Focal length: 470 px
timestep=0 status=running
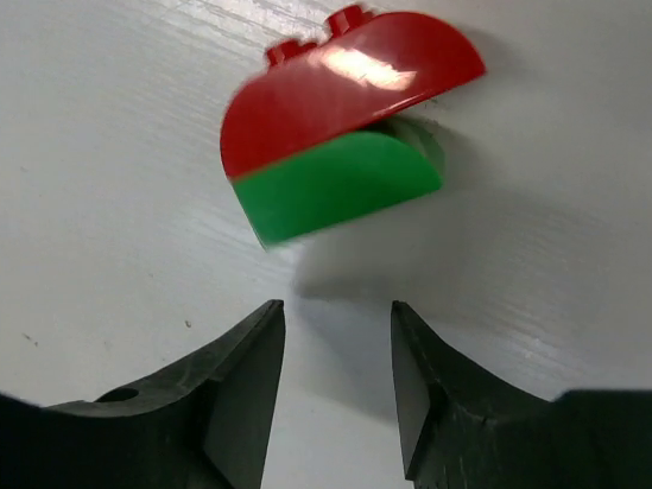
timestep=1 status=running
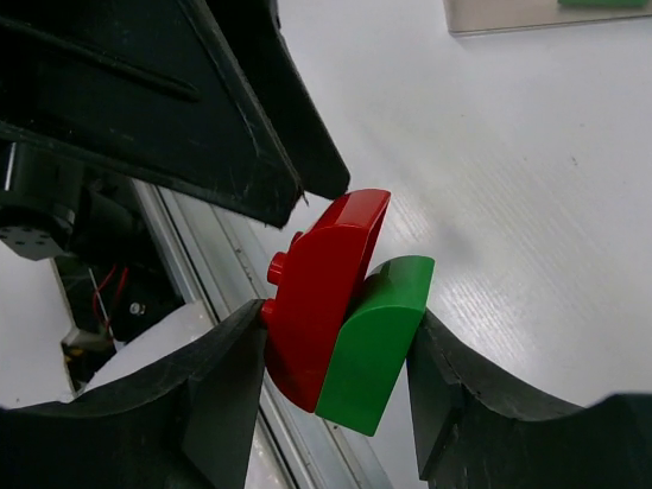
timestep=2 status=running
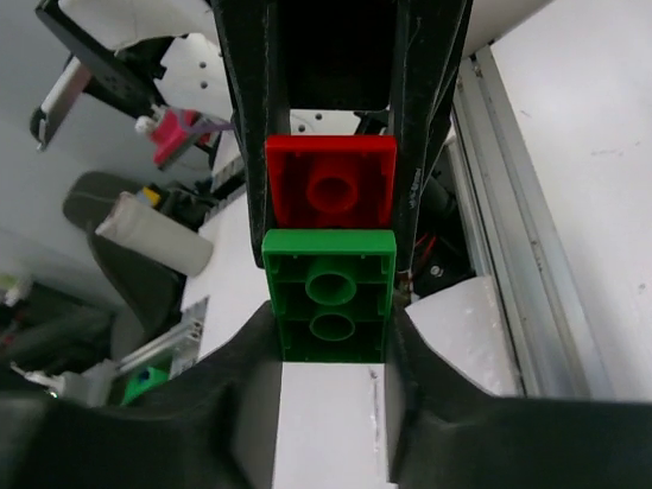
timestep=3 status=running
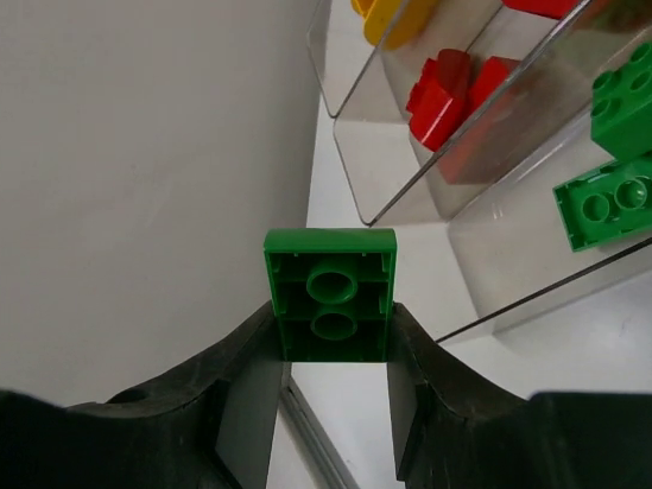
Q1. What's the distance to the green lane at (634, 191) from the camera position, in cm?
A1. ~18.0 cm.

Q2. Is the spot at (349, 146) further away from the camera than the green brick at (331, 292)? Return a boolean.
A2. True

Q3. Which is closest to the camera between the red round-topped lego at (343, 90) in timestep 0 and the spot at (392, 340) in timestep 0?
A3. The red round-topped lego at (343, 90) in timestep 0.

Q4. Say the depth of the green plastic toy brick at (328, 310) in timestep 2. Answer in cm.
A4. ~13.1 cm.

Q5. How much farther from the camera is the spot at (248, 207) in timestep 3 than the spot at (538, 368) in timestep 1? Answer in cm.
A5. 23.3 cm.

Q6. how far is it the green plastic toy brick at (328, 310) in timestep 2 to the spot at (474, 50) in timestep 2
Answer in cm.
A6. ~64.9 cm.

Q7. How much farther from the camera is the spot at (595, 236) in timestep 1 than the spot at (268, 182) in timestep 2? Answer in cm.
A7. 18.7 cm.

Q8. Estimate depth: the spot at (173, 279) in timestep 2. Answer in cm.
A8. ~204.5 cm.

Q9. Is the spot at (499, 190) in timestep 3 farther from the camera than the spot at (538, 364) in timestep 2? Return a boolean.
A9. False

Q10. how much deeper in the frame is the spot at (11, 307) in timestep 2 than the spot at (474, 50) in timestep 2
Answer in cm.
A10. ~185.3 cm.

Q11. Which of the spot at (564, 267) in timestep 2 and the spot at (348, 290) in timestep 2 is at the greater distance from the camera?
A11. The spot at (564, 267) in timestep 2.

